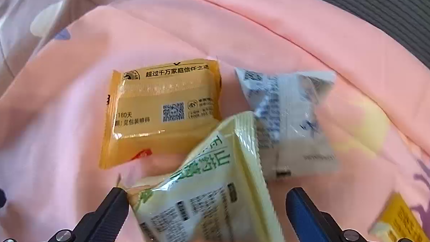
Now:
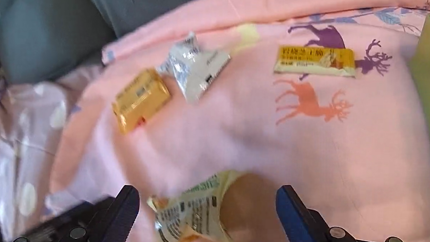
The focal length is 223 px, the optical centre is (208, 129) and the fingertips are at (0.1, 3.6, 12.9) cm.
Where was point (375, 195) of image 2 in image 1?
out of view
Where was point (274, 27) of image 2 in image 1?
[403, 149]
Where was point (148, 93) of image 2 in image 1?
[184, 127]
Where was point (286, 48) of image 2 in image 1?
[402, 207]
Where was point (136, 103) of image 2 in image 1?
[151, 130]
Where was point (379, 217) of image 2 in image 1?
out of view
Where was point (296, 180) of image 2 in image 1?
out of view
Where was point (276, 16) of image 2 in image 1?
[410, 131]
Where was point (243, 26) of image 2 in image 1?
[373, 105]
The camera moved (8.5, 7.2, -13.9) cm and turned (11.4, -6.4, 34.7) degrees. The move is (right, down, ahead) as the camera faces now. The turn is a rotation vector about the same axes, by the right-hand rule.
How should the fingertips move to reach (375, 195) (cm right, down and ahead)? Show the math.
Same point in image 1: out of view, so can't triangulate
Estimated depth ≈ 13.3 cm
Right of the camera ≈ 13.1 cm
Down from the camera ≈ 5.2 cm
Offset = (right, down, depth) - fingertips = (13.1, 5.2, 13.3) - (0.1, 3.6, 12.9) = (13.0, 1.6, 0.4) cm
Is that point where the fingertips would close? no
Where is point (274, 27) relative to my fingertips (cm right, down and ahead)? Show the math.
Same point in image 1: (403, 149)
Lens distortion: too large to triangulate
Estimated depth ≈ 26.2 cm
Right of the camera ≈ 8.7 cm
Down from the camera ≈ -13.4 cm
Offset = (right, down, depth) - fingertips = (8.7, -13.4, 26.2) - (0.1, 3.6, 12.9) = (8.6, -17.0, 13.3) cm
Is that point where the fingertips would close? no
